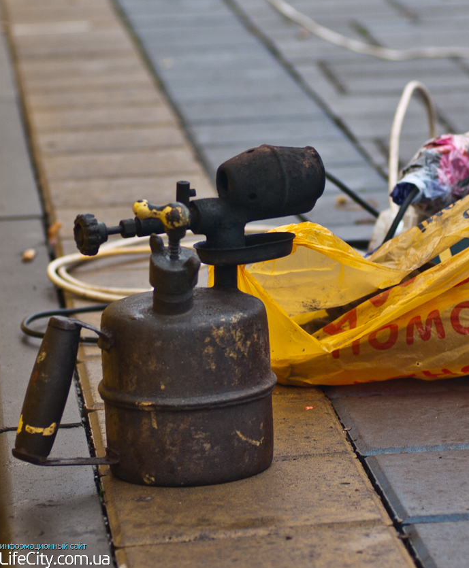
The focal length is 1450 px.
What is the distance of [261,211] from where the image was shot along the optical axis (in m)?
2.95

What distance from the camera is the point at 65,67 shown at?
10029 millimetres

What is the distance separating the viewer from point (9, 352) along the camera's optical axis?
4.15 metres

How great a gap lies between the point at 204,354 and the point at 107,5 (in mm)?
10370

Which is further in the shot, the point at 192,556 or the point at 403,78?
the point at 403,78

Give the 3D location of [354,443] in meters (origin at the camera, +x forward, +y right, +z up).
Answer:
(3.33, 0.28, -0.37)

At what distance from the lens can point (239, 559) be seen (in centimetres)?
259

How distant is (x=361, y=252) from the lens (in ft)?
17.8

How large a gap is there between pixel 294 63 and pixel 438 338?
665 centimetres

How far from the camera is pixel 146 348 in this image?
2809 millimetres

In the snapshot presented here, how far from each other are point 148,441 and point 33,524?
28cm

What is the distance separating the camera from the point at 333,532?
2731 mm

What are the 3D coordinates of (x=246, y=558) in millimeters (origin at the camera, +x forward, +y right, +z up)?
(2596, 22, -491)

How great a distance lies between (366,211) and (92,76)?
4.01 m

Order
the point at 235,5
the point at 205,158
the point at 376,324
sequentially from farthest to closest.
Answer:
1. the point at 235,5
2. the point at 205,158
3. the point at 376,324

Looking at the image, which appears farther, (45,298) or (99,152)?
(99,152)

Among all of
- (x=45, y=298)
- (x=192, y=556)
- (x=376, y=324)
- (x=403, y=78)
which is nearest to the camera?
(x=192, y=556)

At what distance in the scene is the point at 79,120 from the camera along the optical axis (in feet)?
27.3

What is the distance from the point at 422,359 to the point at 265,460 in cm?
76

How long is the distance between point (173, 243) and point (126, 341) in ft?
0.70

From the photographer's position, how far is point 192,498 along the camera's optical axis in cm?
290

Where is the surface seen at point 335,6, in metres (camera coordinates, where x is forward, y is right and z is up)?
(12.65, 0.88, 2.41)

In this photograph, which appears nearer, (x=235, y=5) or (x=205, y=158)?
(x=205, y=158)
